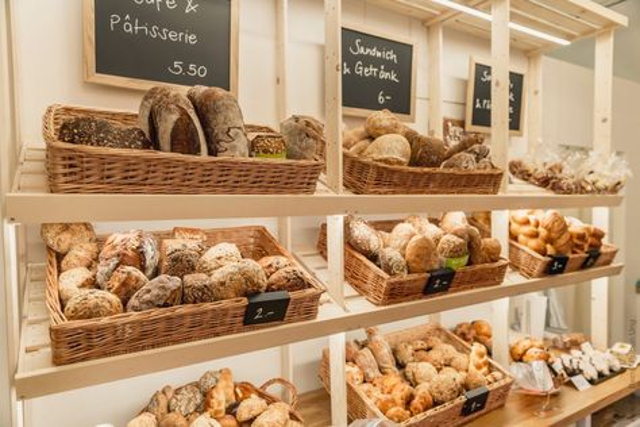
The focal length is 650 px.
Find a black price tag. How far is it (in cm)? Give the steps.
Position in the image: (266, 307)
Endpoints: (245, 316), (289, 297)
Span in pixels = √((289 - 245)² + (316 - 297)²) = 48 px
Real span ≈ 10.4 cm
Distance from the camera = focal length · real span / span in pixels = 650 · 10.4 / 48 = 140.8 cm
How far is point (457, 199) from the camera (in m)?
1.762
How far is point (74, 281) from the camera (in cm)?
130.0
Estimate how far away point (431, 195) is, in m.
1.714
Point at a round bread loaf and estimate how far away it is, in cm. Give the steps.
Position in the image: (92, 304)
Endpoints: (65, 308), (122, 303)
Span in pixels = √((122 - 65)² + (308 - 303)²) = 57 px
Real span ≈ 10.7 cm
Distance from the camera = focal length · real span / span in pixels = 650 · 10.7 / 57 = 122.0 cm
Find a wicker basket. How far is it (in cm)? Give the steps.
Position in the image: (162, 166)
Endpoints: (49, 153), (313, 185)
Span in pixels = √((313 - 49)² + (185 - 153)²) = 266 px
Real span ≈ 52.2 cm
Distance from the camera = focal length · real span / span in pixels = 650 · 52.2 / 266 = 127.6 cm
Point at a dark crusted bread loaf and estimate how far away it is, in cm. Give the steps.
Position in the image: (103, 134)
Endpoints: (60, 127), (150, 141)
Span in pixels = √((150 - 60)² + (141 - 127)²) = 91 px
Real span ≈ 17.4 cm
Distance from the camera = focal length · real span / span in pixels = 650 · 17.4 / 91 = 124.3 cm
